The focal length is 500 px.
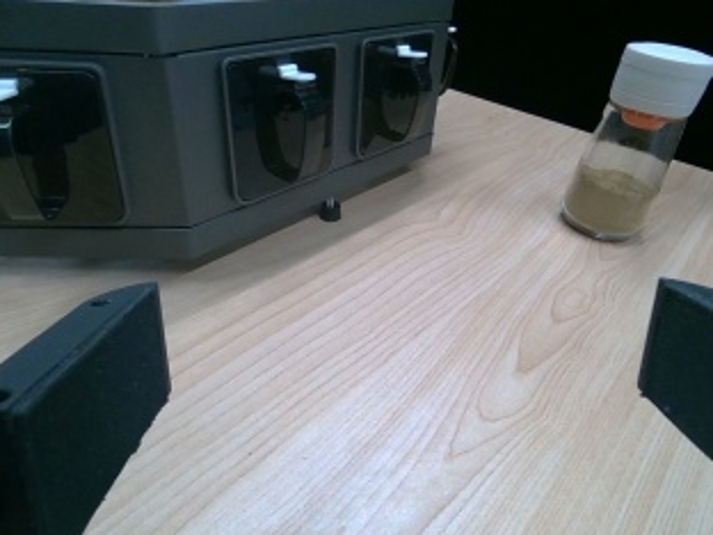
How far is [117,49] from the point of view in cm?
23.4

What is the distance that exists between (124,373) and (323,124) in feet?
0.85

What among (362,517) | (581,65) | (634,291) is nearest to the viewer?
(362,517)

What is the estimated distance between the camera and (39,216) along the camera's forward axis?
0.829 ft

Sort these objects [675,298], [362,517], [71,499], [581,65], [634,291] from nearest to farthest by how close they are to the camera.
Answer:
[71,499] < [675,298] < [362,517] < [634,291] < [581,65]

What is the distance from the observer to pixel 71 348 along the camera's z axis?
68mm

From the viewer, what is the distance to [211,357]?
264mm

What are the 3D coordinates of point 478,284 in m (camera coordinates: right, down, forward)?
(0.084, 0.012, 0.343)

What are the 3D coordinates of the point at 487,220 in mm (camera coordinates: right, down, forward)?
(112, -40, 423)

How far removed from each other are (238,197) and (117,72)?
0.317 feet

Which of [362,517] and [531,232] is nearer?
[362,517]

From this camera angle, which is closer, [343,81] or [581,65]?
[343,81]

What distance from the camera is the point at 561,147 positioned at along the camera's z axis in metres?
0.60

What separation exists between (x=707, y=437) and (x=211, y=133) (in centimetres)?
26.0

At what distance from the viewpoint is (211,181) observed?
29.0cm

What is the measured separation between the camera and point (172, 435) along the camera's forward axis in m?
0.22

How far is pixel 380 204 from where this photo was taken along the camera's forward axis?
1.408 feet

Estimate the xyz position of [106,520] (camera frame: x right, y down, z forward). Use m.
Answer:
(-0.096, 0.097, 0.188)

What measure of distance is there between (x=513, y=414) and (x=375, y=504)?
88 millimetres

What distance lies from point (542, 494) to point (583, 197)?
0.26 metres

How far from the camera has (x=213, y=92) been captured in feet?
0.87

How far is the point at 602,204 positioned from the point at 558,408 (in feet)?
0.66

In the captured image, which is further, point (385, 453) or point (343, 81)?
point (343, 81)
